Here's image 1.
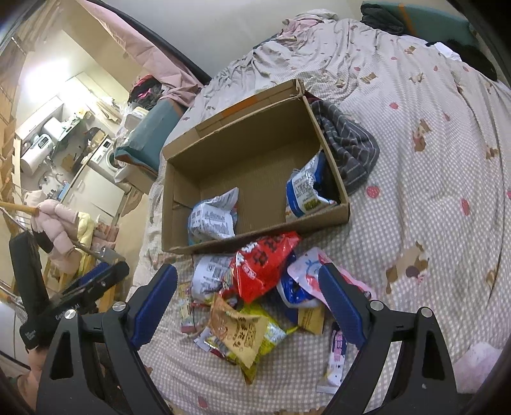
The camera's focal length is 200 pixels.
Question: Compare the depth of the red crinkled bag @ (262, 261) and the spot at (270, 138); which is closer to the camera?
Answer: the red crinkled bag @ (262, 261)

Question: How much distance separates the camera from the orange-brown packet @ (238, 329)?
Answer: approximately 19.2 cm

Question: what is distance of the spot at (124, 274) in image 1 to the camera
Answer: approximately 17.6 cm

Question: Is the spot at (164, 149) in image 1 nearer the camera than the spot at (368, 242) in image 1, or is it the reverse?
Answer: the spot at (368, 242) in image 1

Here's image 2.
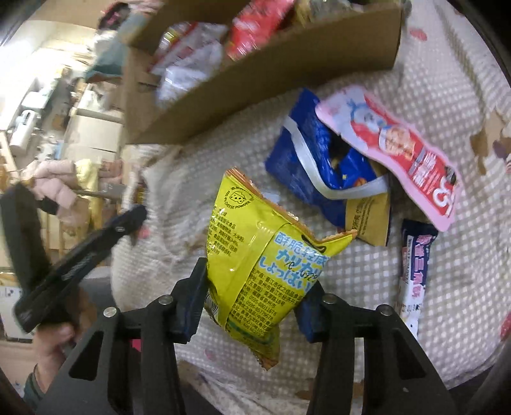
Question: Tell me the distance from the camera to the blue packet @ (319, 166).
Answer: approximately 10.3 cm

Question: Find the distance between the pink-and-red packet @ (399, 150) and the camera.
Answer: approximately 8.5 cm

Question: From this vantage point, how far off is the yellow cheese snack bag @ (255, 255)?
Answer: approximately 8.6 cm

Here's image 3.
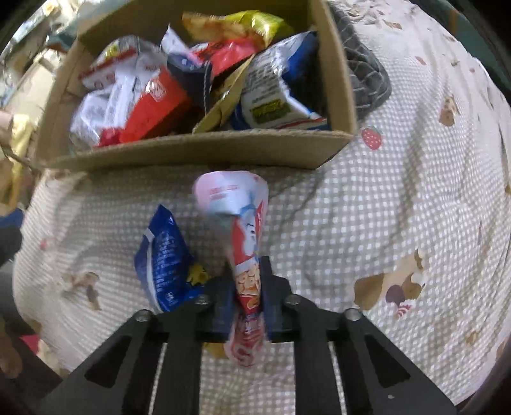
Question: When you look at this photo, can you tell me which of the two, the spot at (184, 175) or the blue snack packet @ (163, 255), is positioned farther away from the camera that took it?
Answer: the spot at (184, 175)

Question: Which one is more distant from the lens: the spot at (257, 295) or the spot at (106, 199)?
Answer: the spot at (106, 199)

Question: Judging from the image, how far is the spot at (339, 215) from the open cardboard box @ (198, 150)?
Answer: approximately 10.1 cm

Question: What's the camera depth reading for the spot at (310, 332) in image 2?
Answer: approximately 6.2 cm

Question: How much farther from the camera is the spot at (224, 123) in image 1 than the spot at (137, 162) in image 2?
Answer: 14.7 cm

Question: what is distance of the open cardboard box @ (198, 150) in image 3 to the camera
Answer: approximately 11.0 cm

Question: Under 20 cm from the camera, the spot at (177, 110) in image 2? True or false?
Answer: true

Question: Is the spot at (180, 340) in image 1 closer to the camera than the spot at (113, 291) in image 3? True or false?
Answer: false

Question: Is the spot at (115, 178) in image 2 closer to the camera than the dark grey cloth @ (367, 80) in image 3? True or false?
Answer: false

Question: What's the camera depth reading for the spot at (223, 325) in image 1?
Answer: approximately 21.0 cm

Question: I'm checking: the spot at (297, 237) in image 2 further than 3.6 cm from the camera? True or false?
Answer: true

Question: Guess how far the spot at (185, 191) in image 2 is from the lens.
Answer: approximately 22.3 cm

